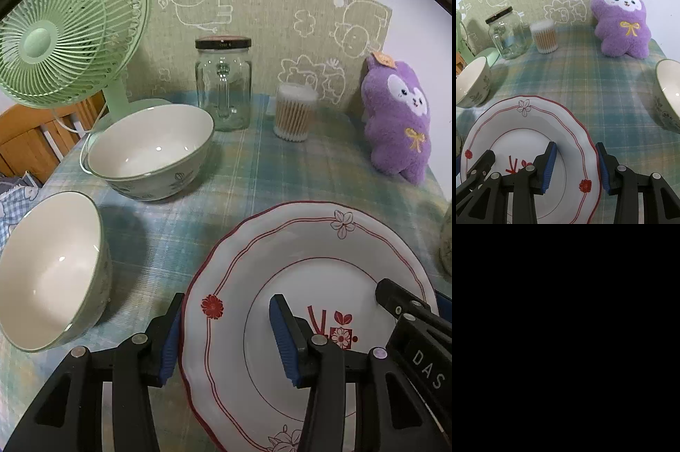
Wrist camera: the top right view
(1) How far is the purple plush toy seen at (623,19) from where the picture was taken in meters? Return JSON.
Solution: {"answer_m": 0.163}
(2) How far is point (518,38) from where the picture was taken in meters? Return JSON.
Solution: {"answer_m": 0.235}
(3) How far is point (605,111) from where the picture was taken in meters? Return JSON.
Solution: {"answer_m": 0.174}
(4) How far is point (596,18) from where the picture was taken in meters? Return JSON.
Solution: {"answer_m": 0.211}
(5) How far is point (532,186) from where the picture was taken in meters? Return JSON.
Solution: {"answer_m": 0.063}
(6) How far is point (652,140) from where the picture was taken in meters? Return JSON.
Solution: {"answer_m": 0.142}
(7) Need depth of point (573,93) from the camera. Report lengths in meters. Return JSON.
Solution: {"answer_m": 0.197}
